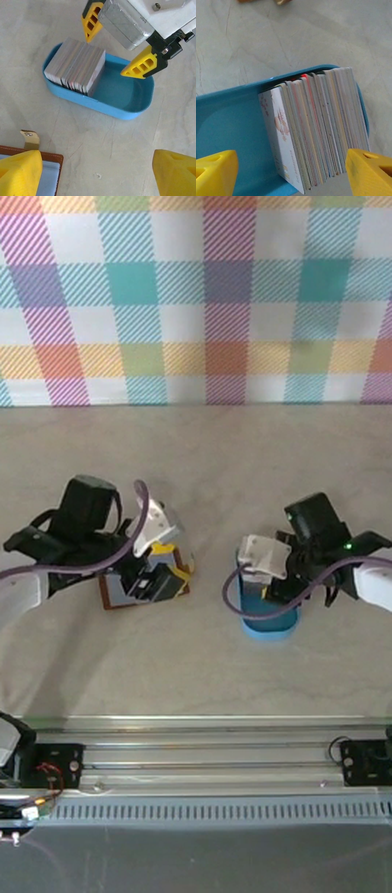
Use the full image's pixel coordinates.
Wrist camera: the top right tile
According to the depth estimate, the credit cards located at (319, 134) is 5.0 inches from the camera.
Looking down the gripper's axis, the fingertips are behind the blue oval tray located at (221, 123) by 2.4 inches.
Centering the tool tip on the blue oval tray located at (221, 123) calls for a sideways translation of 2.7 inches left.
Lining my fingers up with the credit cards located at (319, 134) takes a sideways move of 0.9 inches right.
